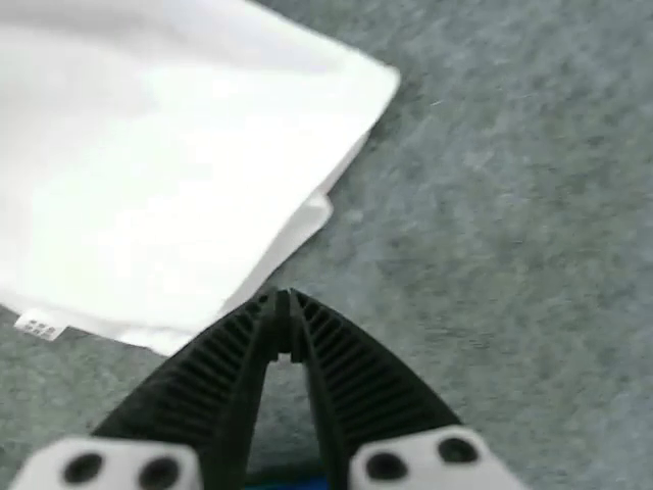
- true distance the small label @ (40,327) to point (601,228): 23.8 centimetres.
- point-to-point distance point (601,383)–point (170,471): 23.4 centimetres.
- point (609,250) range from camera: 20.8 centimetres.
